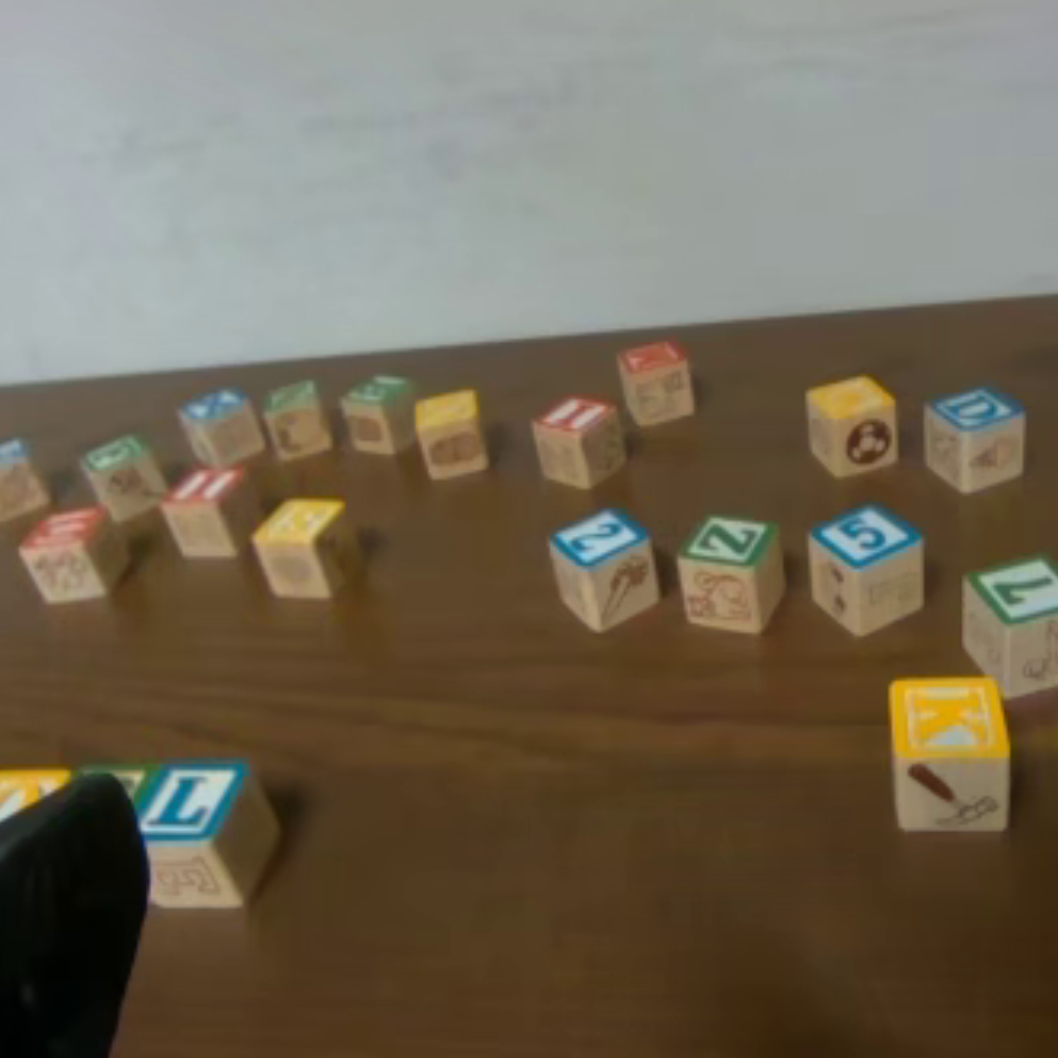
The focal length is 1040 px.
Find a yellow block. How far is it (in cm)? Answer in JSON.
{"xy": [947, 717], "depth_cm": 28.9}
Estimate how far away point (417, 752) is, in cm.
35.2
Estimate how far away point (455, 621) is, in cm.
41.2
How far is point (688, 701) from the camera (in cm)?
35.3
